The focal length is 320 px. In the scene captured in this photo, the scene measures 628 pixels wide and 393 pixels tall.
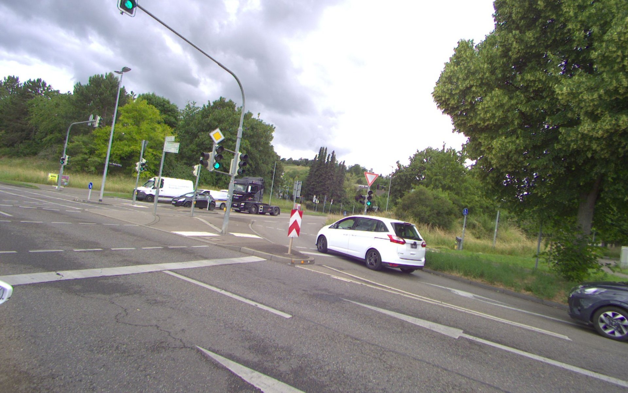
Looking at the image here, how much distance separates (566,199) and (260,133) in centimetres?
5436

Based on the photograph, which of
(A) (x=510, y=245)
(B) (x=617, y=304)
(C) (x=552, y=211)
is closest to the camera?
(B) (x=617, y=304)

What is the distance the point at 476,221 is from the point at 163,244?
26.3m

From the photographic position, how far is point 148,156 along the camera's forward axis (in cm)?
4605

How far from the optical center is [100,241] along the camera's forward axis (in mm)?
7757

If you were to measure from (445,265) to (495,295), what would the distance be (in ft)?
8.96

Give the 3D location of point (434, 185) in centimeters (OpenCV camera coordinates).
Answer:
(1252, -200, 3404)

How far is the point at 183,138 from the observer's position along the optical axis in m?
58.5

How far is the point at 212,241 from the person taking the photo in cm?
1026

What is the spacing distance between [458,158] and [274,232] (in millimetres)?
25521

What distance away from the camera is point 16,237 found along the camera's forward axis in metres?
6.97

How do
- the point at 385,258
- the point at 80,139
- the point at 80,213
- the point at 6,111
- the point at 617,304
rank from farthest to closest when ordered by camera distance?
1. the point at 6,111
2. the point at 80,139
3. the point at 80,213
4. the point at 385,258
5. the point at 617,304

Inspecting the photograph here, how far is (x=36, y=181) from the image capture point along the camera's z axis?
104ft

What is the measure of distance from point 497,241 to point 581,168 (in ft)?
59.9

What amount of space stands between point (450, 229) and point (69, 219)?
24.9 m

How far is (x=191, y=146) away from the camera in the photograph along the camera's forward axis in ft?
180

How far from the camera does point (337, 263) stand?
9.86m

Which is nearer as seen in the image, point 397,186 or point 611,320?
point 611,320

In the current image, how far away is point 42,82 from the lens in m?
56.2

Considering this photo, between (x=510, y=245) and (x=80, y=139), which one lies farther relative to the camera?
(x=80, y=139)

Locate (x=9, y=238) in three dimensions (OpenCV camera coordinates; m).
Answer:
(-6.39, 0.67, 6.74)

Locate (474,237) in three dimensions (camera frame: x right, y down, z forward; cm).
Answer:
(1337, 260, 2713)

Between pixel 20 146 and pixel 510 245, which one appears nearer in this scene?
pixel 510 245
